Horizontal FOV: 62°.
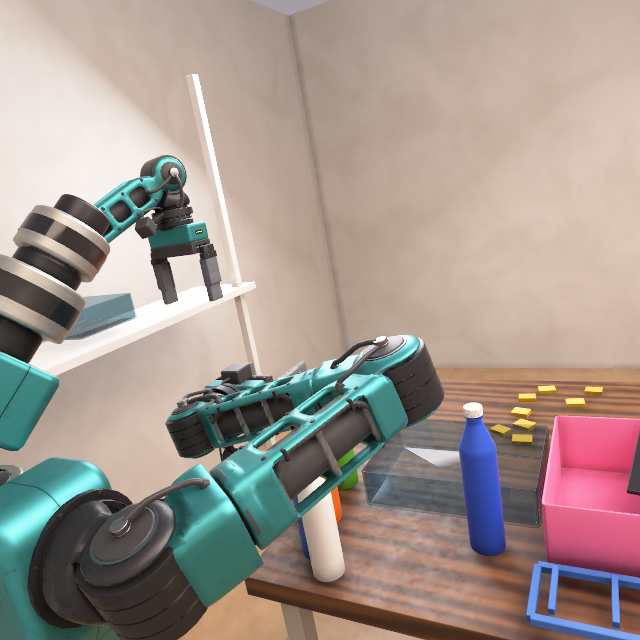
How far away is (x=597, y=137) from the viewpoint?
3.18 metres

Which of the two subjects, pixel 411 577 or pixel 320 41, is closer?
pixel 411 577

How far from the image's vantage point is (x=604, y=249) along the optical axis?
3.34 m

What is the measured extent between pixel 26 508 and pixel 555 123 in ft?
11.66

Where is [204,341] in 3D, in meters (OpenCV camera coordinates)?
(-0.627, 0.117, 2.874)

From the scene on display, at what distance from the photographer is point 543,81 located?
3.22m

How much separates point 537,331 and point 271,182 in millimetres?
2086

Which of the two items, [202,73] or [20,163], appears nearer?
[20,163]

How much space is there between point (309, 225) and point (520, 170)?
58.86 inches

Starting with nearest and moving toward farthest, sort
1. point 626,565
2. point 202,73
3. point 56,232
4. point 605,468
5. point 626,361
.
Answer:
point 56,232
point 626,565
point 605,468
point 202,73
point 626,361

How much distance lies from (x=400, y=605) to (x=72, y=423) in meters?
1.67

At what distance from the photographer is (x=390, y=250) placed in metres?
3.98

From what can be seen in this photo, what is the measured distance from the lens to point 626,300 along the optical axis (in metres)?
3.37

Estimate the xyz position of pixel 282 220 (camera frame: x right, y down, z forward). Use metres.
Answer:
(-0.256, -0.680, 3.622)

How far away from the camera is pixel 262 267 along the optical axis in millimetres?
3389

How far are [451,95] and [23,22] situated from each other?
97.90 inches

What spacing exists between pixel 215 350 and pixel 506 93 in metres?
2.40

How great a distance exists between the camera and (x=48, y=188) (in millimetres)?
2098

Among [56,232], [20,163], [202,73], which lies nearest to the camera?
[56,232]

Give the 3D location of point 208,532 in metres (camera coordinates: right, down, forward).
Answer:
(-0.089, 0.169, 0.422)

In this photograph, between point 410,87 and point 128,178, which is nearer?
point 128,178

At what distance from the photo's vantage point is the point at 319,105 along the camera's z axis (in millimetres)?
3894

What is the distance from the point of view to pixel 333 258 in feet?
13.81
